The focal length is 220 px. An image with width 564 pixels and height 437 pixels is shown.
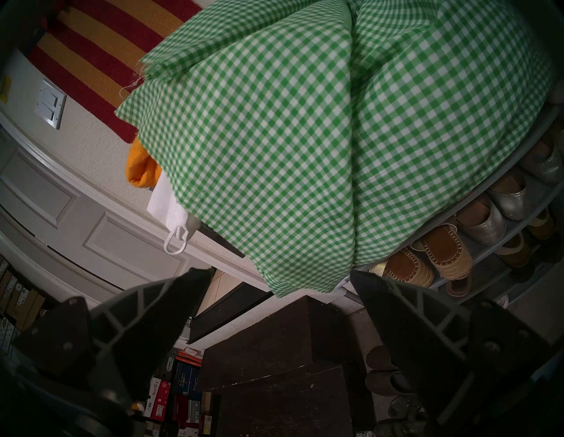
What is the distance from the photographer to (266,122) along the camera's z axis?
4.48 inches

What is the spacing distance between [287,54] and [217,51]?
0.056 meters

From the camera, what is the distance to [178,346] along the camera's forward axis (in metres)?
1.321

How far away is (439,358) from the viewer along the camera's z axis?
0.052m

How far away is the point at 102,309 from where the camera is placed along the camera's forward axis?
61 mm

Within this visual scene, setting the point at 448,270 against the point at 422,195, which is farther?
the point at 448,270

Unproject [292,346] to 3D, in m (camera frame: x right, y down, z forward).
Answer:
(0.049, 0.507, 0.804)

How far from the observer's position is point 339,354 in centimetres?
81.2

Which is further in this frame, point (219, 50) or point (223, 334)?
point (223, 334)

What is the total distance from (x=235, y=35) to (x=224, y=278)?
4.430ft

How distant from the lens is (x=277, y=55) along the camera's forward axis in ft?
0.315

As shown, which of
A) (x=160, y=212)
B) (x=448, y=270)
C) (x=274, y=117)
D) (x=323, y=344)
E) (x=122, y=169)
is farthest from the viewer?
(x=323, y=344)

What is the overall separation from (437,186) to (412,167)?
20 mm

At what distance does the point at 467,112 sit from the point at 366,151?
54mm

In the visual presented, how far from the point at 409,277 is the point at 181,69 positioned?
43.2 centimetres

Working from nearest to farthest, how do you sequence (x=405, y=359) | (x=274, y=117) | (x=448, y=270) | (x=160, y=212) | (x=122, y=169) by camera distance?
(x=405, y=359) < (x=274, y=117) < (x=160, y=212) < (x=448, y=270) < (x=122, y=169)

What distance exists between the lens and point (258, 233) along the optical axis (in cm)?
16.4

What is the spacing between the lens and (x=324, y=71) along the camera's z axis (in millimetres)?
90

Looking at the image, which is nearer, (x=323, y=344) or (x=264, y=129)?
(x=264, y=129)

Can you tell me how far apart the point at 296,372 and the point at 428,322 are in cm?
93.2

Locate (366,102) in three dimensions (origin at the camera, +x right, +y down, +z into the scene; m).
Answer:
(0.041, -0.055, 0.097)

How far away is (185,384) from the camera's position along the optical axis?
1.356 metres

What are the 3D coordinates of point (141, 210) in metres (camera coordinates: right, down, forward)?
(-0.438, -0.022, 0.640)
